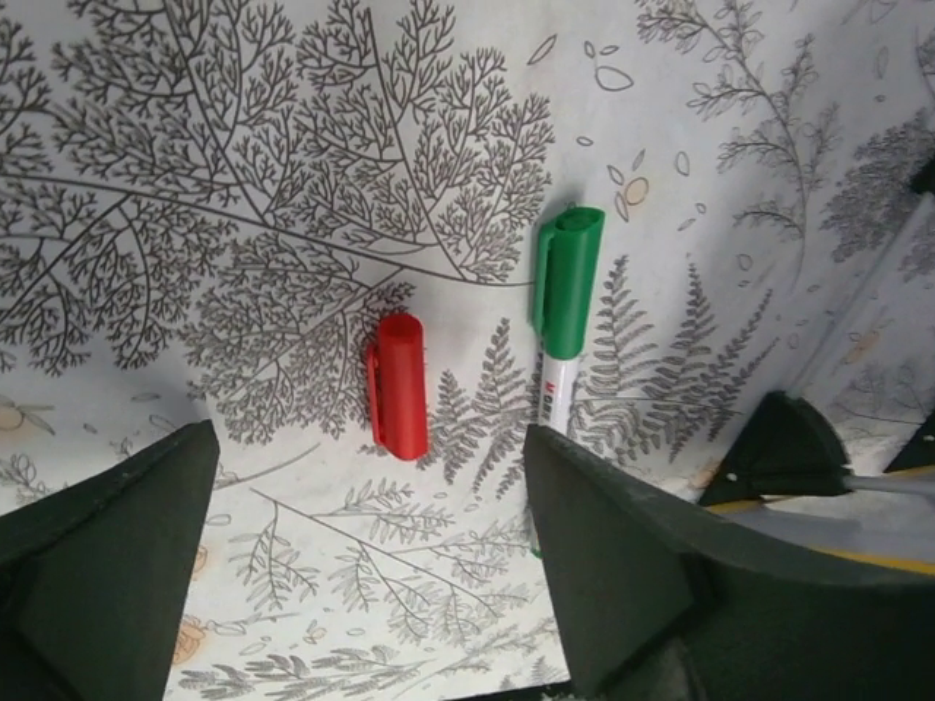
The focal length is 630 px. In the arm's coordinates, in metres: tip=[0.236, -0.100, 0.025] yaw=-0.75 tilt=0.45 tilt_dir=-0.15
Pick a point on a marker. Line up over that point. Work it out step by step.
Marker: pixel (567, 244)
Spot straight below the gripper: (342, 392)
Offset right in the picture ≈ 0.054 m
Offset up in the picture ≈ 0.037 m
Picture right, in the arm's axes = (cos(yaw), sin(yaw)) = (cos(-0.75), sin(-0.75)) = (0.732, -0.682)
Picture up, in the arm's axes = (-sin(yaw), cos(yaw)) = (0.682, 0.732)
Move = offset right * picture right + offset up * picture up = 0.054 * (0.732, -0.682) + 0.037 * (0.682, 0.732) = (0.065, -0.010) m
Target = tip + move = (0.236, -0.100) + (0.065, -0.010) = (0.301, -0.110) m
Length of the move = sqrt(0.065^2 + (-0.010)^2) = 0.066 m
Lined up already (within 0.02 m)? 0.066 >= 0.02, so no
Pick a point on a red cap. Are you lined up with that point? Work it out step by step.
Red cap: pixel (396, 351)
Spot straight below the gripper: (342, 392)
Offset right in the picture ≈ 0.011 m
Offset up in the picture ≈ 0.016 m
Picture right, in the arm's axes = (cos(yaw), sin(yaw)) = (cos(-0.75), sin(-0.75)) = (0.732, -0.682)
Picture up, in the arm's axes = (-sin(yaw), cos(yaw)) = (0.682, 0.732)
Move = offset right * picture right + offset up * picture up = 0.011 * (0.732, -0.682) + 0.016 * (0.682, 0.732) = (0.019, 0.004) m
Target = tip + move = (0.236, -0.100) + (0.019, 0.004) = (0.255, -0.096) m
Length of the move = sqrt(0.019^2 + 0.004^2) = 0.019 m
Lined up (within 0.02 m)? 0.019 < 0.02, so yes
